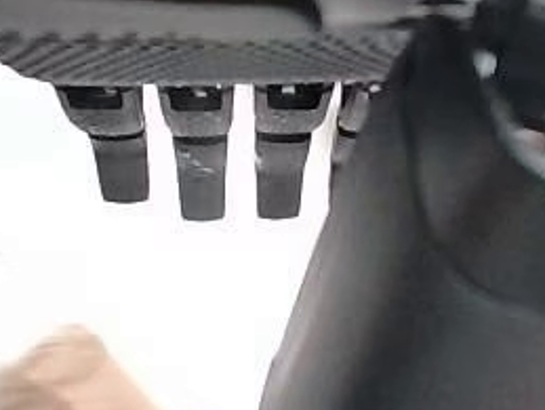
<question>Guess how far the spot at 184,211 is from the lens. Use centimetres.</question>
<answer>About 15.8 cm</answer>
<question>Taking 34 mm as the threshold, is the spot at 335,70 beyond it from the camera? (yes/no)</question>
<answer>Yes</answer>
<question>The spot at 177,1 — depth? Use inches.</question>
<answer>About 2.6 in</answer>
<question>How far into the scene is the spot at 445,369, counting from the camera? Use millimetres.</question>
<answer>About 73 mm</answer>
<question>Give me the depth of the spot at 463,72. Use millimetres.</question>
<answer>About 64 mm</answer>
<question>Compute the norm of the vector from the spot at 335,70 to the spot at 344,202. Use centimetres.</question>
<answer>About 1.7 cm</answer>
